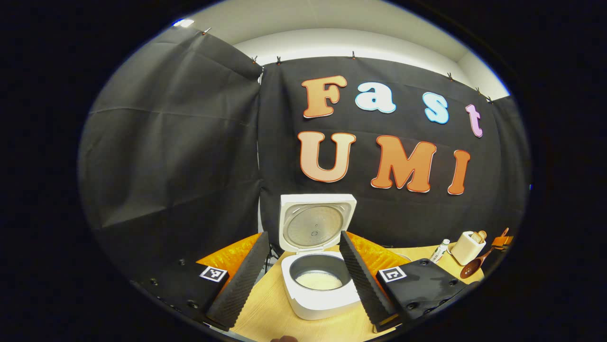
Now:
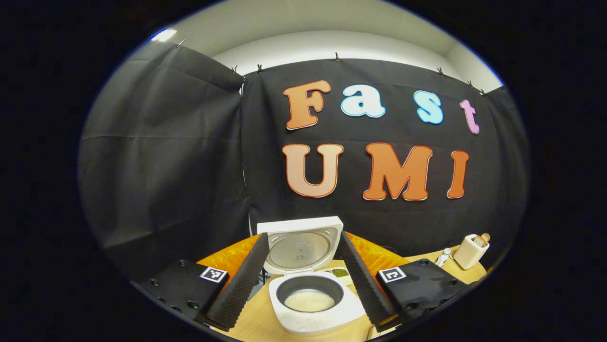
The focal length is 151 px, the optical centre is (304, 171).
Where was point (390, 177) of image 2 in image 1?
[396, 168]
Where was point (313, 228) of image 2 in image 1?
[330, 202]
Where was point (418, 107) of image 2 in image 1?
[426, 107]
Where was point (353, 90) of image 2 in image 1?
[367, 87]
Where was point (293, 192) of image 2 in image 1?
[305, 176]
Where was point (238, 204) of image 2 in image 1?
[251, 186]
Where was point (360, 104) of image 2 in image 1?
[373, 100]
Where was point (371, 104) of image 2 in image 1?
[383, 101]
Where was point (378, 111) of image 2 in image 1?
[389, 107]
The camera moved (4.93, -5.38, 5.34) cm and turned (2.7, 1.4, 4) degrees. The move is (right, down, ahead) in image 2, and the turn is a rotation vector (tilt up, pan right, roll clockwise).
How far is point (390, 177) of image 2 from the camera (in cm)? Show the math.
Match in image 1: (396, 168)
Lens distortion: too large to triangulate
Depth: about 66.1 cm
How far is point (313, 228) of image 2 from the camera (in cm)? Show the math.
Match in image 1: (330, 202)
Lens distortion: too large to triangulate
Depth: about 34.4 cm
